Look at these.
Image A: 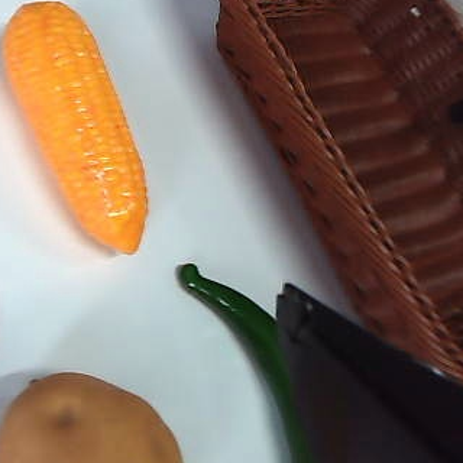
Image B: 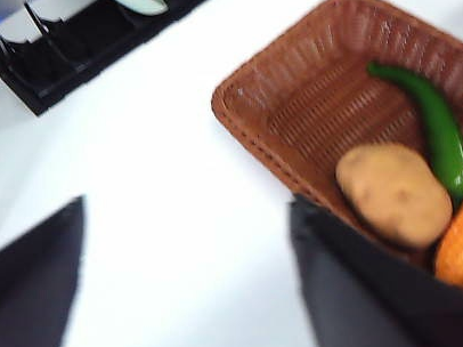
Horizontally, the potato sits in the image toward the right.
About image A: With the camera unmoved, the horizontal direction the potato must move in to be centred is right.
